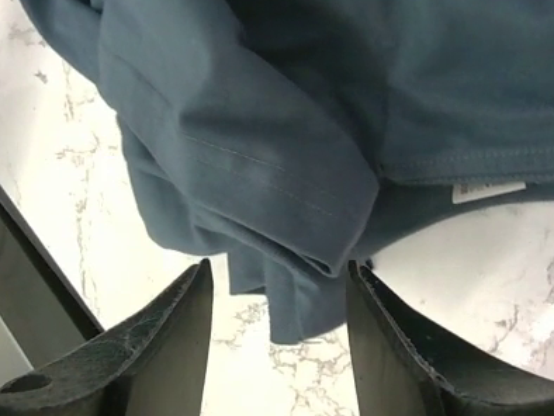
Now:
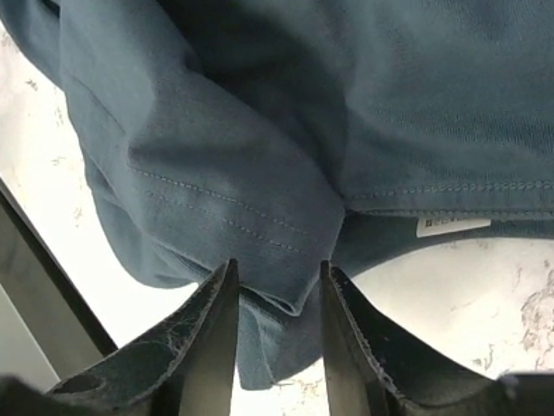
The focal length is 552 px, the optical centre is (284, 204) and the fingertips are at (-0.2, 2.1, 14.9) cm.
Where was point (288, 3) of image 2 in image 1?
out of view
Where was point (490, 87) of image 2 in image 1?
[530, 61]
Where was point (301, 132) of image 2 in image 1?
[340, 111]
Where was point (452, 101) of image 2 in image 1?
[492, 76]
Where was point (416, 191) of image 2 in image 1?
[455, 159]
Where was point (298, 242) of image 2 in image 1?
[337, 209]
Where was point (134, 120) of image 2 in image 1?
[184, 90]
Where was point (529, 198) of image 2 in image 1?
out of view
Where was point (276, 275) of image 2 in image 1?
[315, 238]
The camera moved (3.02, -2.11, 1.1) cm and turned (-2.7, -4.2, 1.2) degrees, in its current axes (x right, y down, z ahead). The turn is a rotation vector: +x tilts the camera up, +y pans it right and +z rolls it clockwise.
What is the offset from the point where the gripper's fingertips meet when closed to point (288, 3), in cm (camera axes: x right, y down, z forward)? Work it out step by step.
Same point in image 1: out of view, so can't triangulate
Depth ≈ 16.6 cm
Right of the camera = (x − centre x) × depth ÷ focal length = (288 − 284) × 16.6 ÷ 552 = 0.1 cm
Down from the camera = (y − centre y) × depth ÷ focal length = (3 − 204) × 16.6 ÷ 552 = -6.0 cm
From the fingertips = (right, down, depth) − fingertips = (0.1, -6.0, 16.6) − (-0.2, 2.1, 14.9) = (0.3, -8.1, 1.7) cm
Would closing now pinch that exact spot? no
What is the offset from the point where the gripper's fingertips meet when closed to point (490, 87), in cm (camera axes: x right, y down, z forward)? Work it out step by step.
Same point in image 1: (530, 61)
Lens distortion: small
Without the rotation = (530, 61) rotated by (2.7, 4.2, -1.2) degrees = (581, 21)
Shift in x = 581 − 490 = 91 px
Pixels from centre = 581 − 284 = 297 px
Depth = (focal length × move right − pixels from centre × move ahead) ÷ shift = (552 × 3.02 − 297 × 1.1) ÷ 91 = (1667.04 − 326.7) ÷ 91 = 1340.34 ÷ 91 = 14.7 cm
Right of the camera = (x − centre x) × depth ÷ focal length = (490 − 284) × 14.7 ÷ 552 = 5.5 cm
Down from the camera = (y − centre y) × depth ÷ focal length = (87 − 204) × 14.7 ÷ 552 = -3.1 cm
From the fingertips = (right, down, depth) − fingertips = (5.5, -3.1, 14.7) − (-0.2, 2.1, 14.9) = (5.7, -5.2, -0.2) cm
Would closing now pinch that exact spot? no
